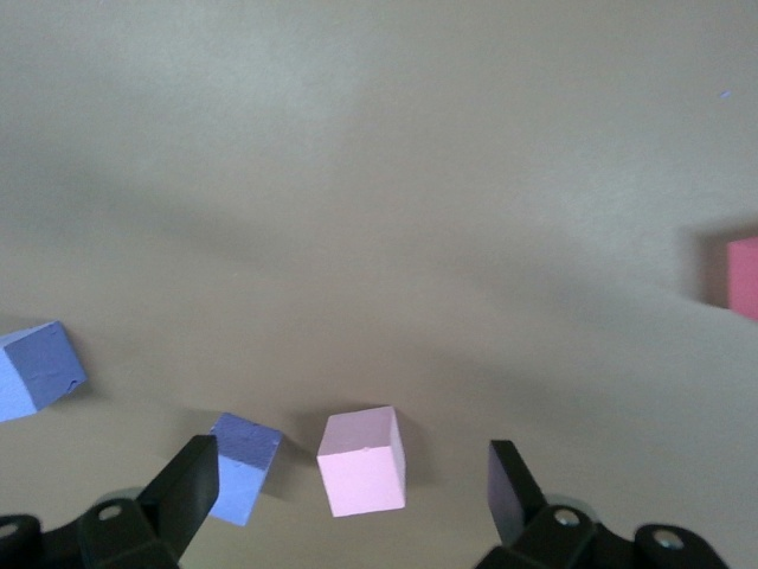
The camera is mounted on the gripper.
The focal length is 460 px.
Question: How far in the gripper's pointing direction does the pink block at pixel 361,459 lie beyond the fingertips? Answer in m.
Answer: 0.188 m

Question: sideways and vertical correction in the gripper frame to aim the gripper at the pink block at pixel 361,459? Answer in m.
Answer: left 0.006 m, then down 0.088 m

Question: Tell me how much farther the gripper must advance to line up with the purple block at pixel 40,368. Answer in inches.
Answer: 8.4 in

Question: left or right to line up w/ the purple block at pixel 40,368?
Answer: left

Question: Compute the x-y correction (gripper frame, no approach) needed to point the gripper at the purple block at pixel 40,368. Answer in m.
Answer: left 0.274 m, then down 0.022 m

